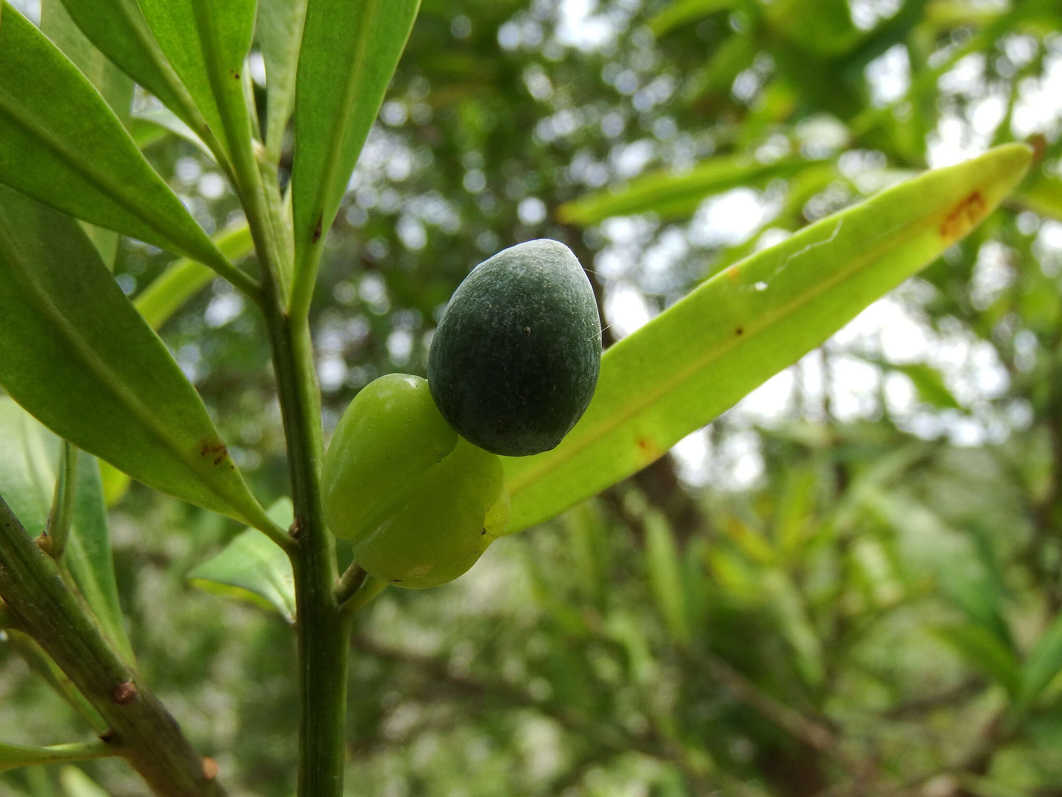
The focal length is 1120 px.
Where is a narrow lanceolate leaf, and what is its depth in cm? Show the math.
Pixel: (754, 327)
Edges: (512, 497), (1022, 145)
Span in pixels = √((1022 − 512)² + (497 − 145)²) = 620 px
Physical span ≈ 4.0 cm
Depth = focal length × physical span / span in pixels = 1120 × 4.0 / 620 = 7.2 cm
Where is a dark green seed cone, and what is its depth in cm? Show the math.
Pixel: (517, 351)
Edges: (490, 451), (547, 240)
Span in pixels = √((547 − 490)² + (451 − 240)²) = 219 px
Physical span ≈ 1.1 cm
Depth = focal length × physical span / span in pixels = 1120 × 1.1 / 219 = 5.6 cm
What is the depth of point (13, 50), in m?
0.061
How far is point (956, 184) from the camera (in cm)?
7.5
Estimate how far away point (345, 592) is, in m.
0.060
